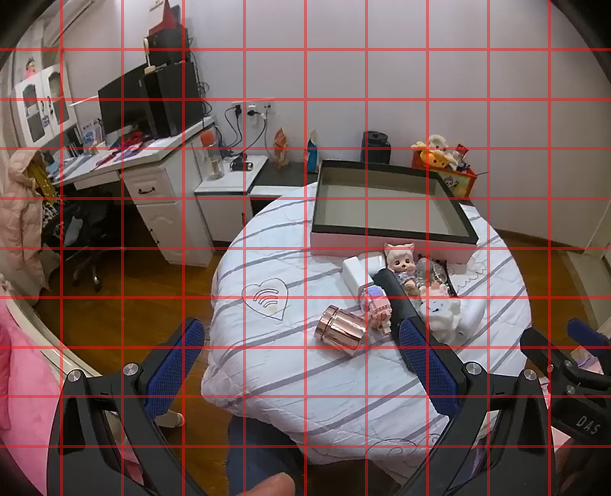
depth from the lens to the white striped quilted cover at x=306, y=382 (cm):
23.8
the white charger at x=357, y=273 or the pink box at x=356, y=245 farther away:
pink box
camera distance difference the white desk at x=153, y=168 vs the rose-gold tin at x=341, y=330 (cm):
58.5
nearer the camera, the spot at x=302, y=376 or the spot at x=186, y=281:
spot at x=302, y=376
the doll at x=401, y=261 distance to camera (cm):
31.5
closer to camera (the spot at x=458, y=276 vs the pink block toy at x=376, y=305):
pink block toy at x=376, y=305
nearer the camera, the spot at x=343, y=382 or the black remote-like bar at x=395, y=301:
spot at x=343, y=382
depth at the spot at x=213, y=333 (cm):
31.4
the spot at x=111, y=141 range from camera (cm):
120.4
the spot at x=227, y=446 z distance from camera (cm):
67.2
